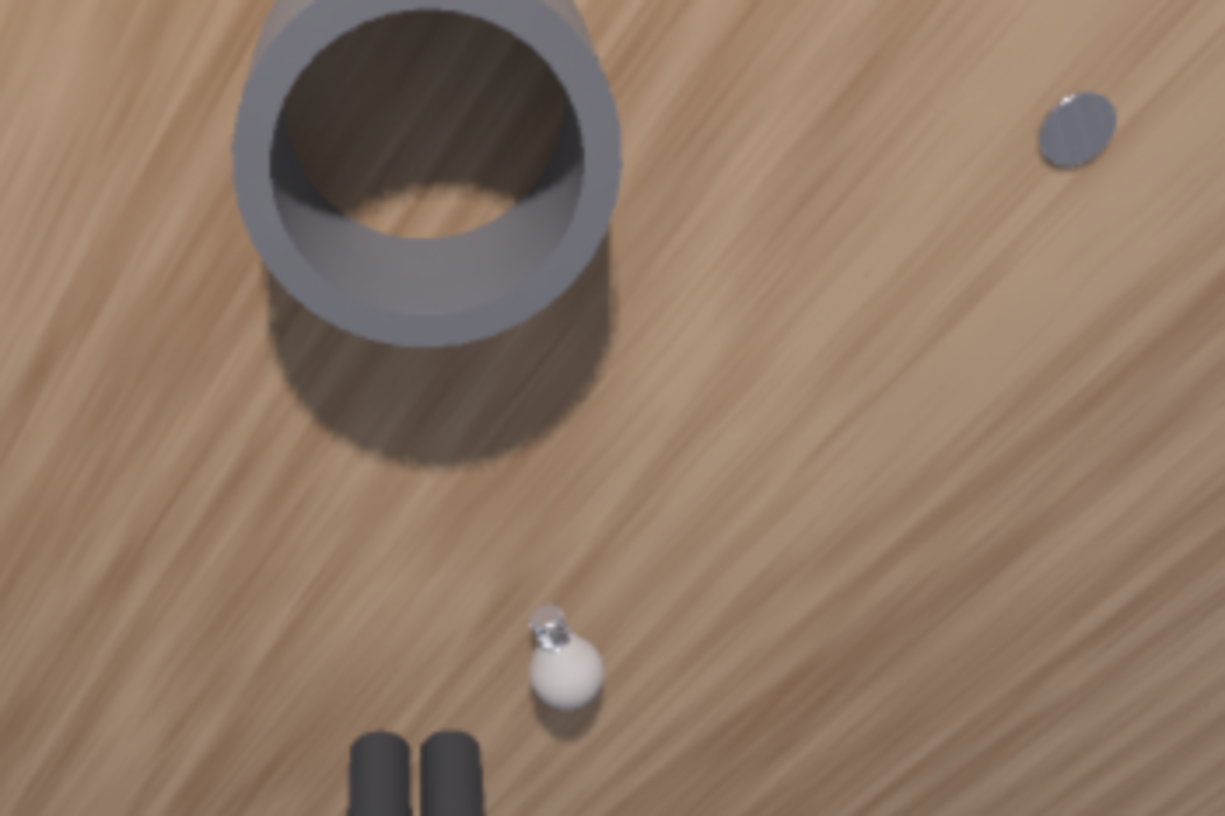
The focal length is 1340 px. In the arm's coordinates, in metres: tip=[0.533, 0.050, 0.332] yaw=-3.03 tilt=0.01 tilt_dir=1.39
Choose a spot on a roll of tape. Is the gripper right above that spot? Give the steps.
Roll of tape: at (453, 267)
Spot straight below the gripper: (405, 81)
Error right in the image: about 0.012 m
Error up in the image: about -0.044 m
Image right, in the arm's axes = (cos(yaw), sin(yaw)) = (cos(-3.03), sin(-3.03)) = (-0.994, -0.111)
Image up, in the arm's axes = (-sin(yaw), cos(yaw)) = (0.111, -0.994)
Move = error right * image right + error up * image up = 0.012 * (-0.994, -0.111) + (-0.044) * (0.111, -0.994) = (-0.017, 0.042) m
Target = tip + move = (0.533, 0.050) + (-0.017, 0.042) = (0.516, 0.092) m
Length of the move = sqrt((-0.017)^2 + 0.042^2) = 0.045 m
Lined up (within 0.02 m)? 0.045 >= 0.02, so no
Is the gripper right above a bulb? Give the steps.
Bulb: at (561, 660)
Spot straight below the gripper: (405, 81)
Error right in the image: about 0.050 m
Error up in the image: about -0.189 m
Image right, in the arm's axes = (cos(yaw), sin(yaw)) = (cos(-3.03), sin(-3.03)) = (-0.994, -0.111)
Image up, in the arm's axes = (-sin(yaw), cos(yaw)) = (0.111, -0.994)
Move = error right * image right + error up * image up = 0.050 * (-0.994, -0.111) + (-0.189) * (0.111, -0.994) = (-0.071, 0.182) m
Target = tip + move = (0.533, 0.050) + (-0.071, 0.182) = (0.462, 0.232) m
Length of the move = sqrt((-0.071)^2 + 0.182^2) = 0.195 m
Lined up (within 0.02 m)? 0.195 >= 0.02, so no
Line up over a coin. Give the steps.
Coin: at (1076, 127)
Spot straight below the gripper: (405, 81)
Error right in the image: about 0.183 m
Error up in the image: about -0.014 m
Image right, in the arm's axes = (cos(yaw), sin(yaw)) = (cos(-3.03), sin(-3.03)) = (-0.994, -0.111)
Image up, in the arm's axes = (-sin(yaw), cos(yaw)) = (0.111, -0.994)
Move = error right * image right + error up * image up = 0.183 * (-0.994, -0.111) + (-0.014) * (0.111, -0.994) = (-0.183, -0.006) m
Target = tip + move = (0.533, 0.050) + (-0.183, -0.006) = (0.350, 0.044) m
Length of the move = sqrt((-0.183)^2 + (-0.006)^2) = 0.183 m
Lined up to begin with (within 0.02 m)? 0.183 >= 0.02, so no
